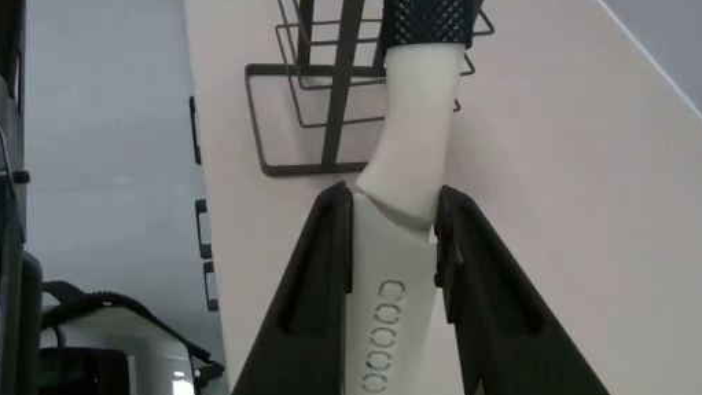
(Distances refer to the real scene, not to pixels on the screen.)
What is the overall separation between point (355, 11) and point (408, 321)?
0.183m

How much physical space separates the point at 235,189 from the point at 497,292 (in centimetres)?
27.5

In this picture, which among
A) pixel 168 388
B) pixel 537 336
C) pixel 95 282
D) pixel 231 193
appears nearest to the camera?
pixel 537 336

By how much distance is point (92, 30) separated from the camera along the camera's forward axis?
1.526 meters

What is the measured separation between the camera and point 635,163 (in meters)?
0.411

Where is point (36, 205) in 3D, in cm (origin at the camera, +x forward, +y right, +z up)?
(119.8, -83.1, -2.3)

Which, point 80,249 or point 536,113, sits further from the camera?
point 80,249

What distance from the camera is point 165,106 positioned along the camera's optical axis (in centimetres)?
135.3

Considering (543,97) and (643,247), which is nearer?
(643,247)

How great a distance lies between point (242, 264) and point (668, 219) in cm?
35.8

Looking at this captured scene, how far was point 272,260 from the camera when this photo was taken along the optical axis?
1.018 ft

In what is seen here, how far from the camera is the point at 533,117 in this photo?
424mm

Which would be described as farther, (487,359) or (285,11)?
(285,11)

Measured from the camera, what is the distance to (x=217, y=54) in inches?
16.14

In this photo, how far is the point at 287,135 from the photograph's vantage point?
0.366m

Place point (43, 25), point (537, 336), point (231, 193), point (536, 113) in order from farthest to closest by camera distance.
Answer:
point (43, 25)
point (536, 113)
point (231, 193)
point (537, 336)

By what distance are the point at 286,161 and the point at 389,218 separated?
0.805 ft

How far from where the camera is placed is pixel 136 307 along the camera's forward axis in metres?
0.846

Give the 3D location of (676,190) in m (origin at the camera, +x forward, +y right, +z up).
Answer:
(0.400, 0.297, 0.006)

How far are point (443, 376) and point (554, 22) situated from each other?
1.399ft

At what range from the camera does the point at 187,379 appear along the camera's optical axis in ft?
2.565

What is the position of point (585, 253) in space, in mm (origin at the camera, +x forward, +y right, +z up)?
(348, 185, -45)

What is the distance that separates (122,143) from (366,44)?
3.545ft
